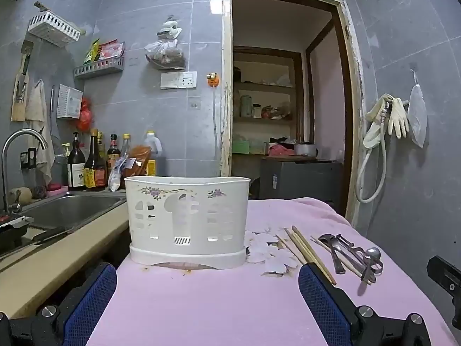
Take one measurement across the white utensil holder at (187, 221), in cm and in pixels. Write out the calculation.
True size ~ 17.6 cm
Edge pixels: (128, 222), (246, 223)
Apparent size = sqrt((246 - 128)**2 + (223 - 222)**2) = 118 px
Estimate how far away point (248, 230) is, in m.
0.45
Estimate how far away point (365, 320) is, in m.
0.05
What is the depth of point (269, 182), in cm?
151.9
